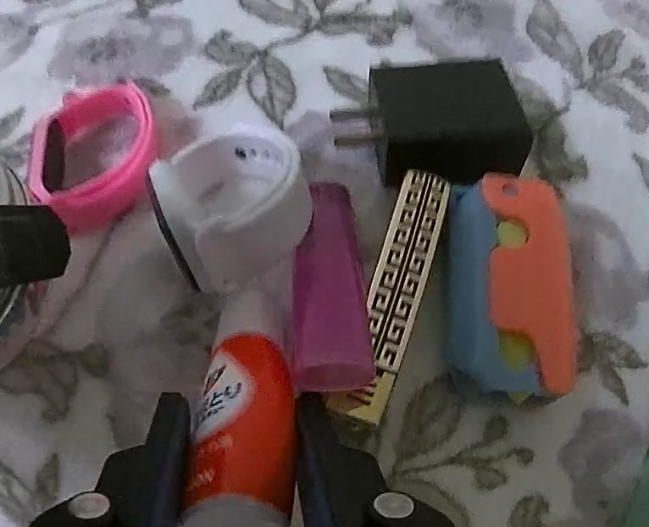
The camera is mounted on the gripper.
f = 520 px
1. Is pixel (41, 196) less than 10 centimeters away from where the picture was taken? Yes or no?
No.
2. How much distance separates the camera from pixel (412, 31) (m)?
About 0.222 meters.
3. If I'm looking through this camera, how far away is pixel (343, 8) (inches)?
About 9.0 inches.
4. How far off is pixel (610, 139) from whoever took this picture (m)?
About 0.199 meters.
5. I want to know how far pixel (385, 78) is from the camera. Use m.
About 0.174 meters.
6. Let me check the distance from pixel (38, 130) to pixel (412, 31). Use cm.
About 16.7 centimeters.
